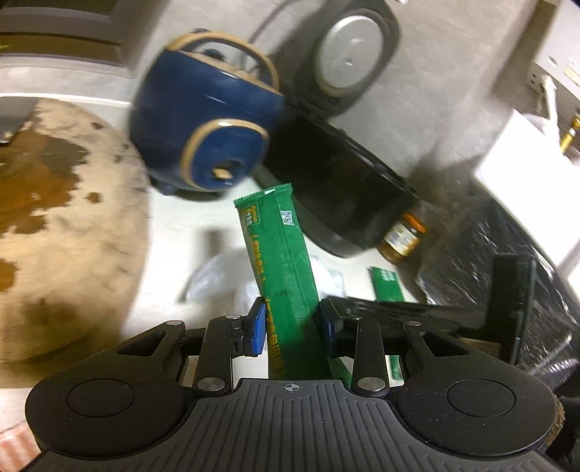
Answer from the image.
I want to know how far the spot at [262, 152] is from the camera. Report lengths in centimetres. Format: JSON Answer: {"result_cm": 35.3}
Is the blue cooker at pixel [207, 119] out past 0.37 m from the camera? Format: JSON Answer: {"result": false}
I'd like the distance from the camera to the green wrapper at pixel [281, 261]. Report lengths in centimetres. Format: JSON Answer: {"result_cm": 13.8}
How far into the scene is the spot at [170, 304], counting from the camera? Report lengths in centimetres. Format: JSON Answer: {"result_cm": 22.4}
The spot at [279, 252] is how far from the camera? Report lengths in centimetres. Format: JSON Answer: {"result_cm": 13.9}
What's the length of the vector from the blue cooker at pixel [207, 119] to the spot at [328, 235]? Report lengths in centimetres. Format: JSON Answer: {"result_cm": 26.6}
